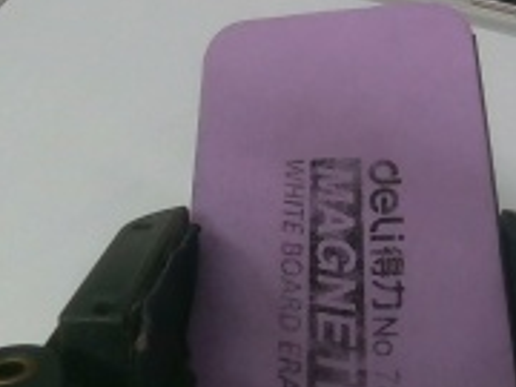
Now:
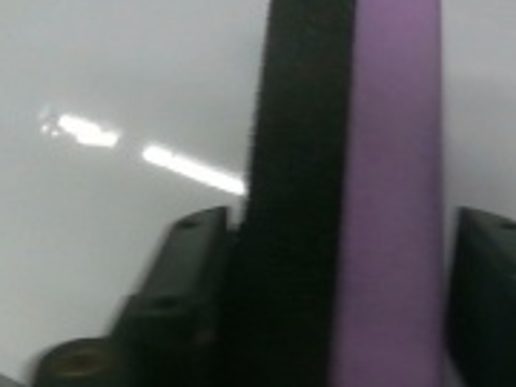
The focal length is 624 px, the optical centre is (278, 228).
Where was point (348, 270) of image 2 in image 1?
moved
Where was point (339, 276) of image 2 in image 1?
moved
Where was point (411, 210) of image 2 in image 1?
moved
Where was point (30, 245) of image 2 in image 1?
out of view
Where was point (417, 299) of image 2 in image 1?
moved
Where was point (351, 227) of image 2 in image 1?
moved
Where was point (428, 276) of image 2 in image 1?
moved
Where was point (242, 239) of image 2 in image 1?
on the gripper
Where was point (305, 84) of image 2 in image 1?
moved
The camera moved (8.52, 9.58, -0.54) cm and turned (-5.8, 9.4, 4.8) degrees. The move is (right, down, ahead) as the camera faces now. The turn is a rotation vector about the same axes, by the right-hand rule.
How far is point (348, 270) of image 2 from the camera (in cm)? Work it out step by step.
In image 1: it moved, so can't triangulate
Estimated depth ≈ 8.5 cm
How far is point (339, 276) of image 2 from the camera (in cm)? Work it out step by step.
In image 1: it moved, so can't triangulate
Estimated depth ≈ 8.5 cm
